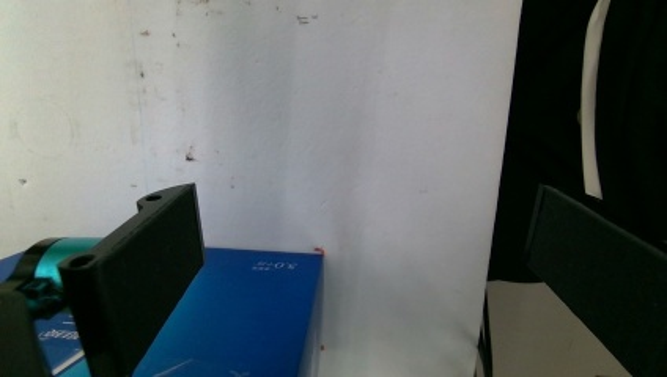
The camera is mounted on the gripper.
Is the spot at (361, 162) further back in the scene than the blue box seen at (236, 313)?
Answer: yes
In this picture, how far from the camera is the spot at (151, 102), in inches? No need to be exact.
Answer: It's roughly 11 inches from the lens.
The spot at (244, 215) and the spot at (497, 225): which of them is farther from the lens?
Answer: The spot at (497, 225) is more distant.
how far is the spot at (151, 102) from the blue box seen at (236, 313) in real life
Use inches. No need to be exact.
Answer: That's roughly 7 inches.
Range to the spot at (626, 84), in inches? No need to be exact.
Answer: 12 inches or so.
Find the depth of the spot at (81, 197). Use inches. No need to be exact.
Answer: Approximately 12 inches.
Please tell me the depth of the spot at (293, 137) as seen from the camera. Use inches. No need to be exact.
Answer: 11 inches from the camera.
